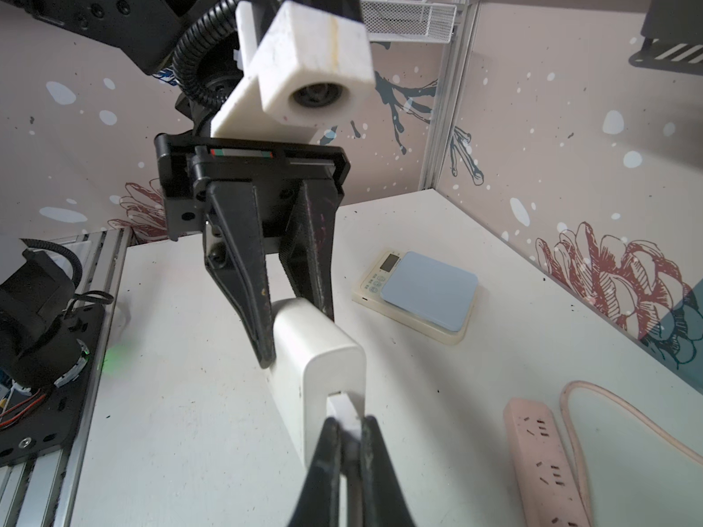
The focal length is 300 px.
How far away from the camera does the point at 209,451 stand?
0.318 meters

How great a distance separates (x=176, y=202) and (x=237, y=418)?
0.281 m

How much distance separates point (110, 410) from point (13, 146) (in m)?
0.446

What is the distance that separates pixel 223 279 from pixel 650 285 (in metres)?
0.610

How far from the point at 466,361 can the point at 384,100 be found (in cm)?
55.4

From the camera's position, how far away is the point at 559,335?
1.500 ft

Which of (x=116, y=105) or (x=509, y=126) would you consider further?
(x=509, y=126)

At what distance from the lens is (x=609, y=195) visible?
19.49 inches

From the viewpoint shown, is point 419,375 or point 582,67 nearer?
point 419,375

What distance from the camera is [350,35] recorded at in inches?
3.65

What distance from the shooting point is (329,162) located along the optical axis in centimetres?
17.8

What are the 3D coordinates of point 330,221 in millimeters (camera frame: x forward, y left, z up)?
(161, 11, 21)

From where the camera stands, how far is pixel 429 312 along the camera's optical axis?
0.435 metres

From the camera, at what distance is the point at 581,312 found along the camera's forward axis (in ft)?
1.624

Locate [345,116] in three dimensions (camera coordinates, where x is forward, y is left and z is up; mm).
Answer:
(113, 2, 52)

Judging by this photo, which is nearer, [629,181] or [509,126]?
[629,181]

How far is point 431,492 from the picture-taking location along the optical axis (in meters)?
0.303
